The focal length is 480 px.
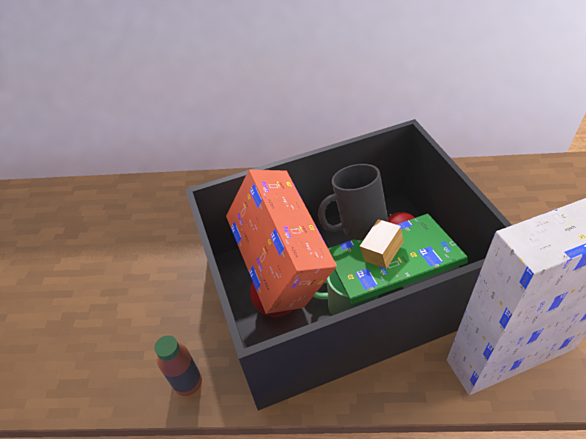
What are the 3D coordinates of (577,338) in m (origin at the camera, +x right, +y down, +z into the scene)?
(0.395, 0.165, 0.666)

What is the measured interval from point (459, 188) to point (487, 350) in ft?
0.839

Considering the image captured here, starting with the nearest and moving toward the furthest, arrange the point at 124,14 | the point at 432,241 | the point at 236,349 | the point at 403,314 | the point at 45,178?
the point at 236,349 < the point at 403,314 < the point at 432,241 < the point at 124,14 < the point at 45,178

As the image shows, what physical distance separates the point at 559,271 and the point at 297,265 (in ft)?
0.916

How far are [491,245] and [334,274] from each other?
0.988 ft

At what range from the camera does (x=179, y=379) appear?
65.8 cm

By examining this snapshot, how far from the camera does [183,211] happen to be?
94.5 centimetres

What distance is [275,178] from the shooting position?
0.678 meters

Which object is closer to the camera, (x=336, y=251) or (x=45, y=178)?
(x=336, y=251)

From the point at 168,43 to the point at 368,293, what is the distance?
69.2 cm

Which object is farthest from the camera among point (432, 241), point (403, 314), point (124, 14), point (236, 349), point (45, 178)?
point (45, 178)

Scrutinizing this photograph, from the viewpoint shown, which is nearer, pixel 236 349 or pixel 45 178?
pixel 236 349

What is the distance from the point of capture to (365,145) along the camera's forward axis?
0.801 m

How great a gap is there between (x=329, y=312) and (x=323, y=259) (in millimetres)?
192

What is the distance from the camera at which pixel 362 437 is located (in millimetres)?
1322

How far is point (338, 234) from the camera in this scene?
87.5 cm

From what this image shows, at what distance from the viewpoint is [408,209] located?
901 mm

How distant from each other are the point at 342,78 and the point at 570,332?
683 mm

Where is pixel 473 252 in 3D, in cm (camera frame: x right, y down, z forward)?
(28.2, 5.2, 75.0)

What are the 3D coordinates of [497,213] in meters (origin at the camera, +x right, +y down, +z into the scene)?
(0.283, -0.009, 0.664)

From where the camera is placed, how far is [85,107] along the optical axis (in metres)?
1.131

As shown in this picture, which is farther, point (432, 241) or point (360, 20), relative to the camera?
point (360, 20)

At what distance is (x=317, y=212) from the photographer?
0.880 meters
